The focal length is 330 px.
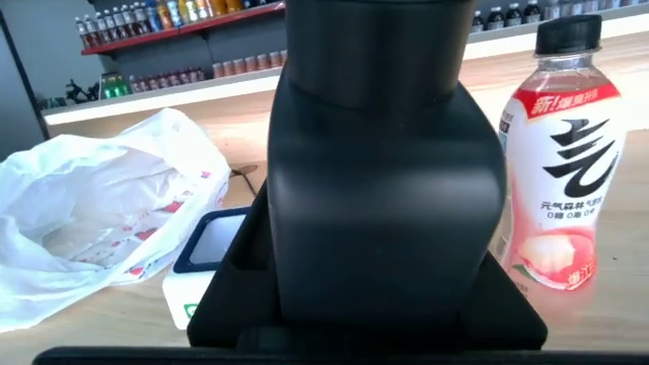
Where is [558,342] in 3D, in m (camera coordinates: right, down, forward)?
(0.179, 0.121, 0.252)

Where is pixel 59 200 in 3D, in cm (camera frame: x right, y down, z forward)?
(-43.6, 2.8, 54.9)

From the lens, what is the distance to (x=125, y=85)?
2.23 m

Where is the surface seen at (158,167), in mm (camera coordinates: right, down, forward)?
(-321, -30, 651)

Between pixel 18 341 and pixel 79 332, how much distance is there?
69 mm

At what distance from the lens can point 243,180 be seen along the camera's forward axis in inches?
24.73

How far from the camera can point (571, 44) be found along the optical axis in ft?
0.65

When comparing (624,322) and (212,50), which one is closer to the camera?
(624,322)

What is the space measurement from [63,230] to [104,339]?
296mm

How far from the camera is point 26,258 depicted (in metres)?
0.45

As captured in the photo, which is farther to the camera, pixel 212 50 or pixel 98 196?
pixel 212 50

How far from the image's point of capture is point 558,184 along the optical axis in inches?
8.53

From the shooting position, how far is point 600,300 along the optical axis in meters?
0.28

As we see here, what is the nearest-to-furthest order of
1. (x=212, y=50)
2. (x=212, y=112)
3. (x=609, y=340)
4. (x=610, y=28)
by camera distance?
(x=609, y=340) < (x=610, y=28) < (x=212, y=112) < (x=212, y=50)

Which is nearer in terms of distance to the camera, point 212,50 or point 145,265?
point 145,265

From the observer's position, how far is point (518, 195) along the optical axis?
0.24 metres

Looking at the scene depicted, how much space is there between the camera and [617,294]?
280 mm

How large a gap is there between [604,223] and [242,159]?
60.4 centimetres

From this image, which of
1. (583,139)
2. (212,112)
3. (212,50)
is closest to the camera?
(583,139)

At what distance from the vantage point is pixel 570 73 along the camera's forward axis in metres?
0.20

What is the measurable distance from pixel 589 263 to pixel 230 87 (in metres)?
0.56

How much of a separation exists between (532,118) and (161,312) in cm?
39.1

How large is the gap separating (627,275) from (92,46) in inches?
105.39
